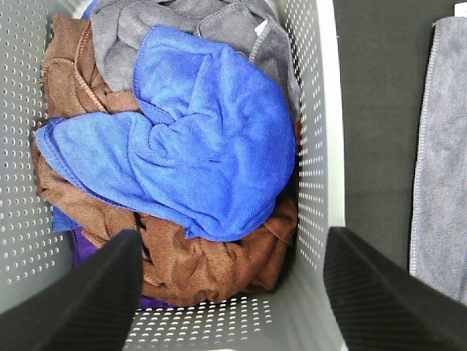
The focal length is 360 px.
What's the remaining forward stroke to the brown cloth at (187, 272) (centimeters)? ~16.8 cm
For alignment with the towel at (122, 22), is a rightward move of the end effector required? No
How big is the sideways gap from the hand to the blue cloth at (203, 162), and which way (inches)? Left: 0.9 in
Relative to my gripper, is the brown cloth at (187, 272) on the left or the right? Left
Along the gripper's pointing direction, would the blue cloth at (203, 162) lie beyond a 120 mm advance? Yes
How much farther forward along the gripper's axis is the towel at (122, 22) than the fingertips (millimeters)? ~254 mm
